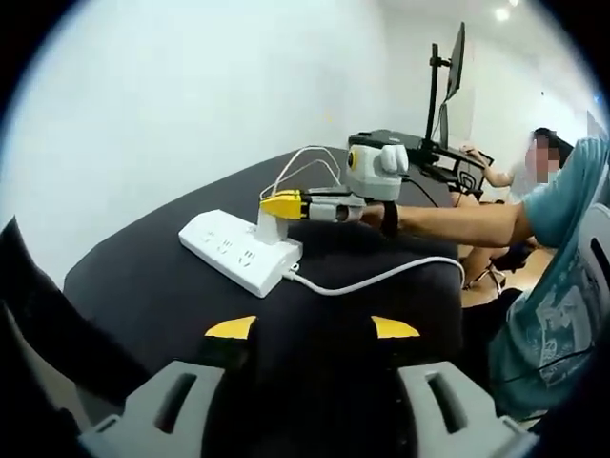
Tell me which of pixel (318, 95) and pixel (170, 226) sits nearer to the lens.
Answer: Pixel (170, 226) is closer.
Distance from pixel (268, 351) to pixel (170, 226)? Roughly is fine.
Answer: About 14 inches apart.
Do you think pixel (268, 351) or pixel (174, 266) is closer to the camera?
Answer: The nearer one is pixel (268, 351).
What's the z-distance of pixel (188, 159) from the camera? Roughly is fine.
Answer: The depth is 19 inches.
